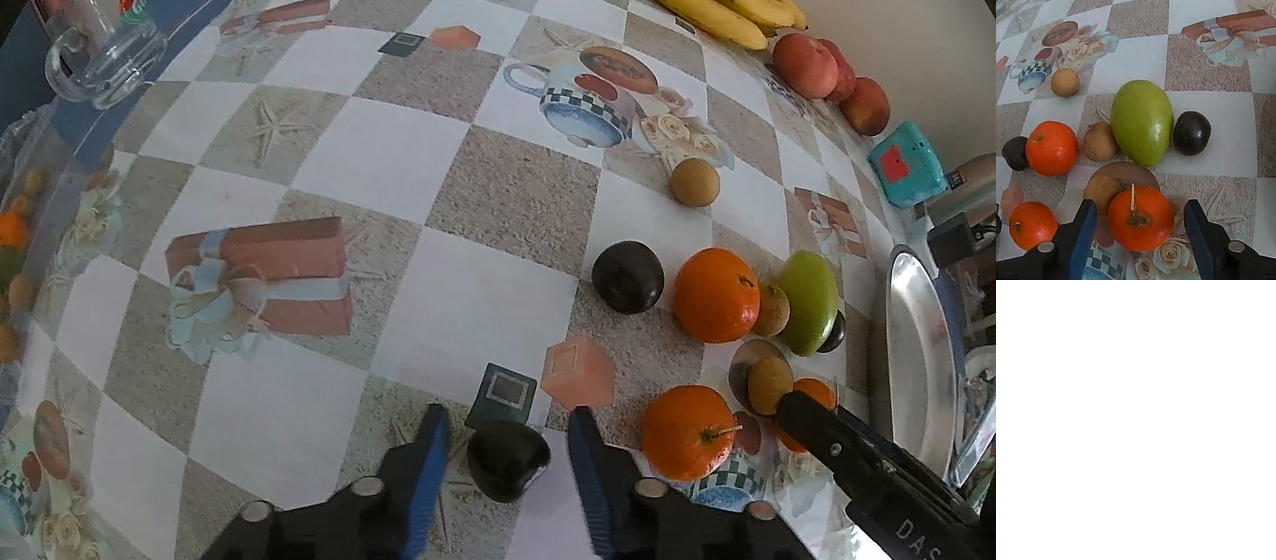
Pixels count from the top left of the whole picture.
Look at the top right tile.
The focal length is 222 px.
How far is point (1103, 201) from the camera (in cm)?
12.8
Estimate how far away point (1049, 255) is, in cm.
6.9
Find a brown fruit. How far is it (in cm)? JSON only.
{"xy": [1103, 191], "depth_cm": 13.0}
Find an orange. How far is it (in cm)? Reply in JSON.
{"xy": [1140, 219], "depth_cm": 10.7}
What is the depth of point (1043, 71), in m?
0.215
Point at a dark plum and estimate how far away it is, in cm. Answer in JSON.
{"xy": [1192, 133], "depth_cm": 12.5}
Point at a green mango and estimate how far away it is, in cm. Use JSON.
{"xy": [1142, 127], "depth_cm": 12.5}
